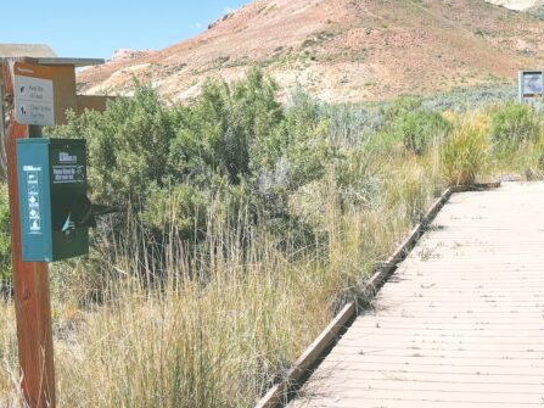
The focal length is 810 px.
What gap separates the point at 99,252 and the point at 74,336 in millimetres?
1234

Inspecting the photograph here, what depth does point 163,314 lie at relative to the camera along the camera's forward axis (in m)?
4.07

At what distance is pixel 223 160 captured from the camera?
874 centimetres

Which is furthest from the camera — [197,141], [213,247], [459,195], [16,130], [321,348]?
[459,195]

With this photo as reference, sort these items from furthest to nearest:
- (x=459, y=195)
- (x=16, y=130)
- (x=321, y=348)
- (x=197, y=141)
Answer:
(x=459, y=195)
(x=197, y=141)
(x=321, y=348)
(x=16, y=130)

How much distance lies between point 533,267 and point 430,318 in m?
1.91

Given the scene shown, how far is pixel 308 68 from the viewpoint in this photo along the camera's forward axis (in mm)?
62727

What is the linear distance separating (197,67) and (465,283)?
70.1 metres

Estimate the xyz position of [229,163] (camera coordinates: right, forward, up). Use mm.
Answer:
(-439, 8816, 423)

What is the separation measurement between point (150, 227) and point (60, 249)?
5.04 m

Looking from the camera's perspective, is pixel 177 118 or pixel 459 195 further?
pixel 459 195

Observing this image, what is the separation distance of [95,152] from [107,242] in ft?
3.17

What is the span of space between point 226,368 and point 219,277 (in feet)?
2.83

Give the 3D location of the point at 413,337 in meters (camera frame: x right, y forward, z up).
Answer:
(1.09, 6.14, -1.03)

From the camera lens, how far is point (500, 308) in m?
6.74

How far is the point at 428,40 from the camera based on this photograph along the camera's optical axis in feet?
226

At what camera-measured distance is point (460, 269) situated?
8147 mm

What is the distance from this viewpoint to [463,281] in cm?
771

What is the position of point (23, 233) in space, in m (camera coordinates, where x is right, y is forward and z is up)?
(-0.94, 3.25, -0.12)

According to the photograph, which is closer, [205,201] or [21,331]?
[21,331]

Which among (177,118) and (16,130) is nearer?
(16,130)

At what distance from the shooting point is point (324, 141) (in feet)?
29.8

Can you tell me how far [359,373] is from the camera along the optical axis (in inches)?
213
